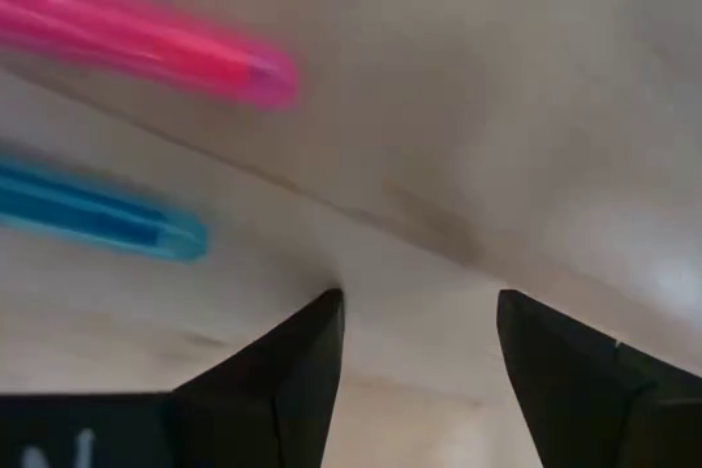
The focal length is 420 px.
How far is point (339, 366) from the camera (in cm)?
9.8
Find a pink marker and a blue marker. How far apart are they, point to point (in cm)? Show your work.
Pink marker: at (160, 52), depth ≈ 6.3 cm
Blue marker: at (82, 207), depth ≈ 7.4 cm
Offset across the image ≈ 3.0 cm
Depth offset = 7.4 - 6.3 = 1.1 cm
Distance = √(offset across the image² + depth offset²) = √(3.0² + 1.1²) = 3.2 cm
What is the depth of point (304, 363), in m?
0.070
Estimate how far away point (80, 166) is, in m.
0.074
